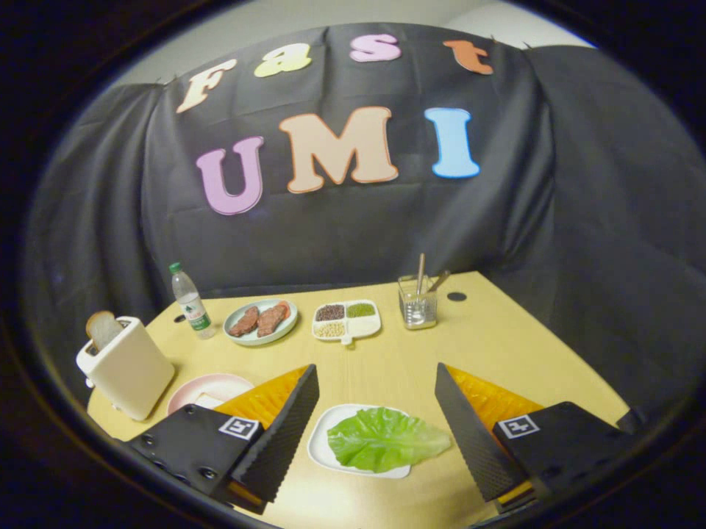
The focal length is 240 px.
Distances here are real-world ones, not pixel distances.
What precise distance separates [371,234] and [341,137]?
0.408 meters

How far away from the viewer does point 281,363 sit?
1.449ft

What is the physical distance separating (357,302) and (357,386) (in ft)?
0.955

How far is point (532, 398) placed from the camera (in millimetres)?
233

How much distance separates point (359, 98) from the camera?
0.647 meters

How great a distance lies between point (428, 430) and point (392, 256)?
2.258ft

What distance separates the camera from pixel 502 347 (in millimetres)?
371

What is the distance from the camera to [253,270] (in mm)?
899

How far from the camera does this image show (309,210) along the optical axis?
0.819 m

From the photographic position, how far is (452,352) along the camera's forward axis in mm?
399

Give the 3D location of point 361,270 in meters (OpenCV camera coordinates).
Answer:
(0.030, 0.026, 0.886)

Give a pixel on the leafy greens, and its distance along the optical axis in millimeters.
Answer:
[386,439], 231 millimeters

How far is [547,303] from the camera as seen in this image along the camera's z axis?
0.770 metres

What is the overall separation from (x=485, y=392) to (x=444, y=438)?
23.4 centimetres

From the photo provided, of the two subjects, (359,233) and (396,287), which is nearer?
(396,287)

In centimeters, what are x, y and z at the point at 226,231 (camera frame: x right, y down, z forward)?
(-50.2, -14.9, 85.1)

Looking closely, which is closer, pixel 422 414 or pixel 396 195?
pixel 422 414

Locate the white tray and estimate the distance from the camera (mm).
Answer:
[320, 444], 239 mm
